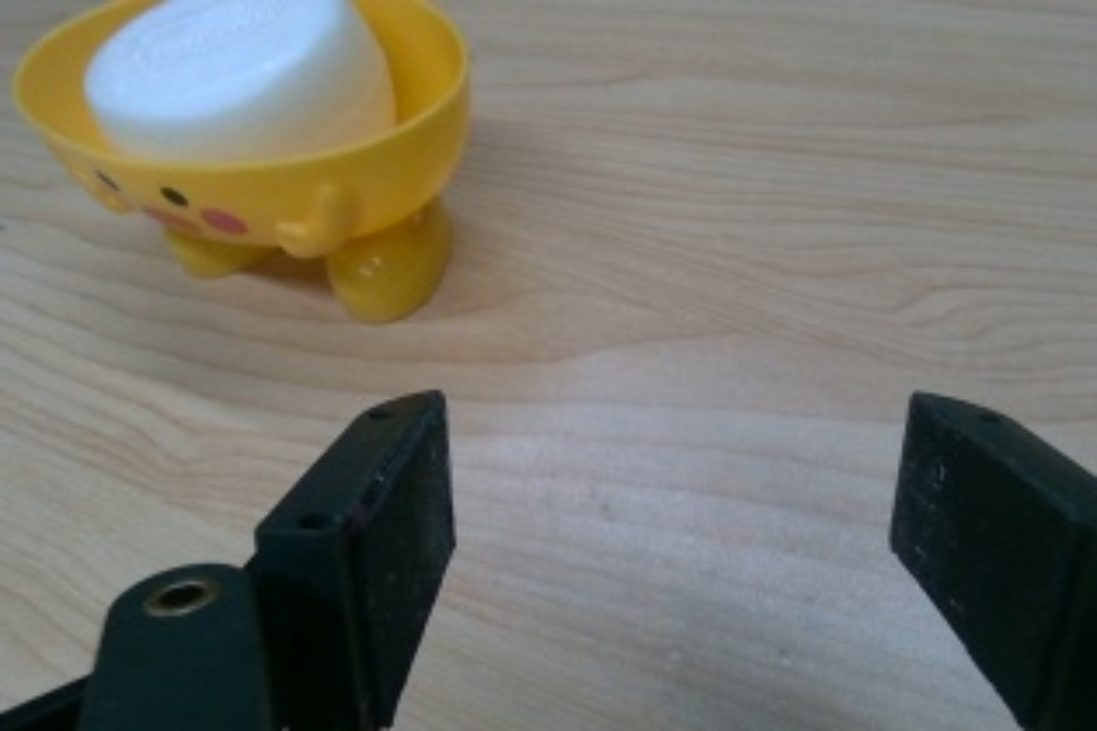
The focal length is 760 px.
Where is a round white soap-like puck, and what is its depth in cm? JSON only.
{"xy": [224, 78], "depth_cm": 16.0}
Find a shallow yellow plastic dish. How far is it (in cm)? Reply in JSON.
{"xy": [343, 203], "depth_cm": 16.2}
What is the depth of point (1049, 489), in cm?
7.6
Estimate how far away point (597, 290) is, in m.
0.195
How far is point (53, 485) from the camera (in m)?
0.185
